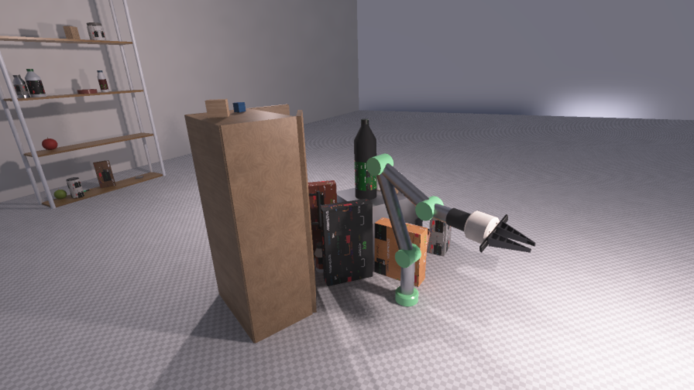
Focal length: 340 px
**Please tell me the depth of the bottle at x=361, y=157 as seen from the camera. Round it. Tell me briefly.**
51 in.

**Along the viewing direction, how far away is the spot at x=338, y=252? Round it. Tell me briefly.**
About 46 in from the camera.

**i need the depth for the spot at x=283, y=328
Round it. Tell me briefly.**
Estimated at 40 in.

**Please tell me whether the block at x=217, y=108 or the box at x=439, y=237 is farther from the camera. Tell me briefly.**
I'd go with the box.

